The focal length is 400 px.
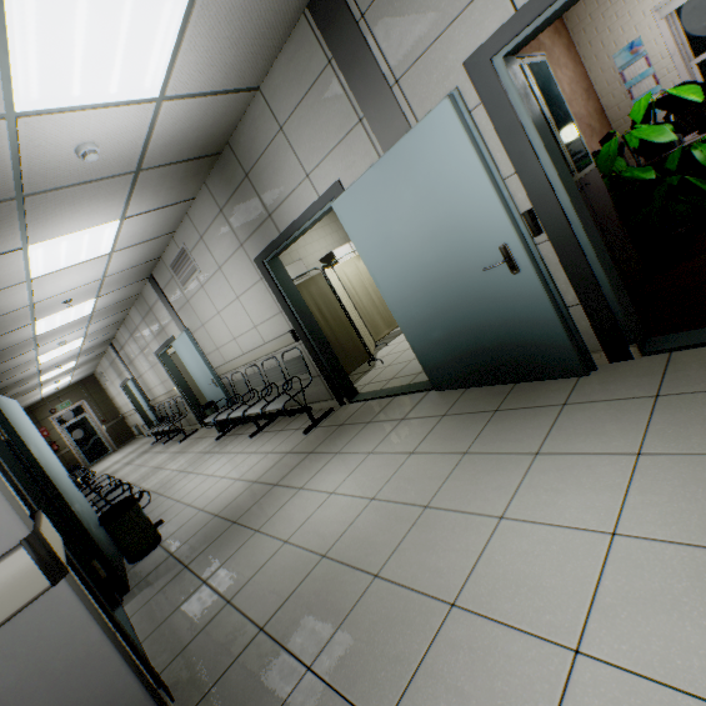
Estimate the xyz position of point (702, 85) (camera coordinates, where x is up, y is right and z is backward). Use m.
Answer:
(2.24, 2.91, -3.35)

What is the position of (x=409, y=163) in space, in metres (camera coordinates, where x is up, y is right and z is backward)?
(1.36, 0.40, -2.82)

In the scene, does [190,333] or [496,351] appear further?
[190,333]

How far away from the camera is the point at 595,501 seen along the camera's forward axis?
184 cm

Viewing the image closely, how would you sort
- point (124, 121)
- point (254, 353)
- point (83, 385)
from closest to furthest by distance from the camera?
point (124, 121)
point (254, 353)
point (83, 385)

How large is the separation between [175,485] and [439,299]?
5015 millimetres

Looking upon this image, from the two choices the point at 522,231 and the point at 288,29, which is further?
the point at 288,29

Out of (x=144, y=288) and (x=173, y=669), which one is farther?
(x=144, y=288)

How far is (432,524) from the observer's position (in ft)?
7.40

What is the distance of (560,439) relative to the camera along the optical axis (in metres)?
2.35

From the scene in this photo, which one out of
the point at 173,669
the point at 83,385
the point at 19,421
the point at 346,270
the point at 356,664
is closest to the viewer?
the point at 356,664

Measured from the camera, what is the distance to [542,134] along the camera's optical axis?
2.45 m

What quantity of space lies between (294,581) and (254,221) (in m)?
3.70

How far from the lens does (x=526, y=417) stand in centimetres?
273

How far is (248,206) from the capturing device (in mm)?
4521

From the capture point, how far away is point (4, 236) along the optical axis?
3.52 metres

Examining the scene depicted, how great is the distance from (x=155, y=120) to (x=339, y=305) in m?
3.44

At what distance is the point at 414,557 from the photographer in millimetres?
2098

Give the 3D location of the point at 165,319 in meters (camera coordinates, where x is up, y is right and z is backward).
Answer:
(0.70, -3.84, -8.02)

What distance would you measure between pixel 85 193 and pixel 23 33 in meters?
1.86

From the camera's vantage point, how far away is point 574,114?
17.0 feet

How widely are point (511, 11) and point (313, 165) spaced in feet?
6.26

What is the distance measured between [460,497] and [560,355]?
4.06 ft
